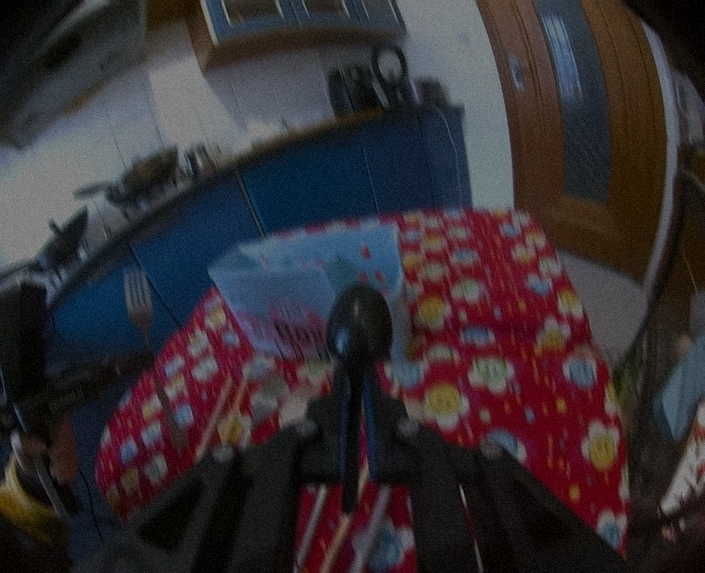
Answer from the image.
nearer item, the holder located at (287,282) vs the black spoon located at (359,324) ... the black spoon
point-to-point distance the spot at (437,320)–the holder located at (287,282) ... 15.7 cm
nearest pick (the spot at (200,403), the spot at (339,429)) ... the spot at (339,429)
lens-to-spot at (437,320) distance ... 27.3 cm
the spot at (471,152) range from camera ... 126.7 cm
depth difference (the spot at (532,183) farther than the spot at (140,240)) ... 51.2 cm
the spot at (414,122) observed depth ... 98.6 cm
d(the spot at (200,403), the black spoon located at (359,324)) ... 25.4 cm
